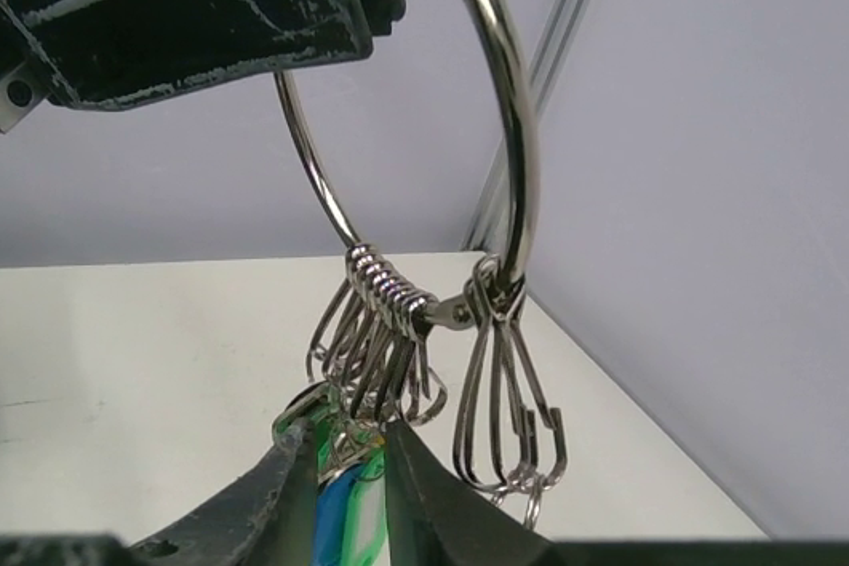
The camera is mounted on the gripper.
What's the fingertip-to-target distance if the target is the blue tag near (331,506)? 1.4in
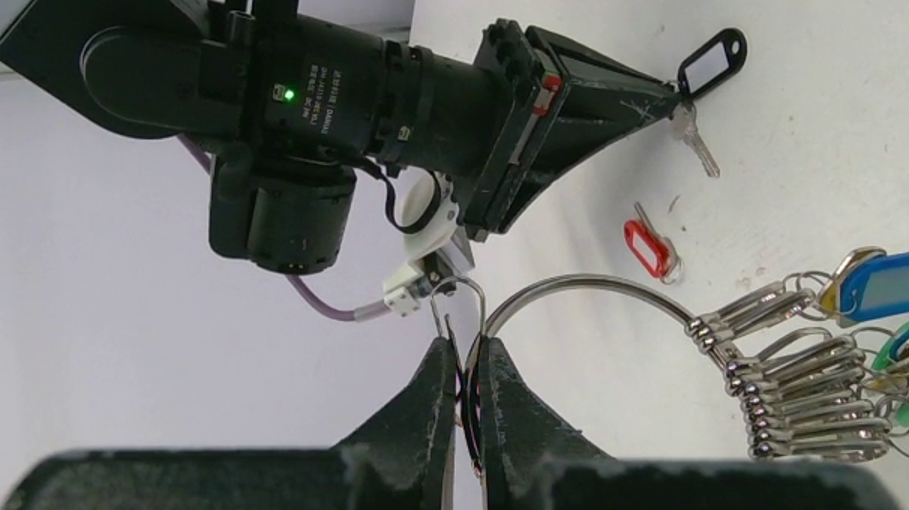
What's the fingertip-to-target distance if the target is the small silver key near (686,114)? 9.0in
